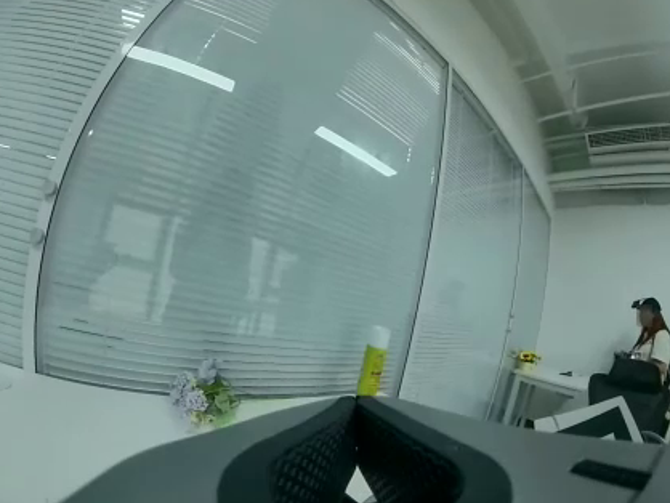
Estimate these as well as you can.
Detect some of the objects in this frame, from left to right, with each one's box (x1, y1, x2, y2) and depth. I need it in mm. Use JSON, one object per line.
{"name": "flower bouquet", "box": [170, 359, 239, 426], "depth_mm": 397}
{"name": "yellow bottle", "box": [356, 325, 391, 396], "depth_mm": 624}
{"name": "white window blind", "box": [401, 83, 523, 418], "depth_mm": 1106}
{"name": "white desk", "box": [502, 365, 588, 426], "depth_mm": 1613}

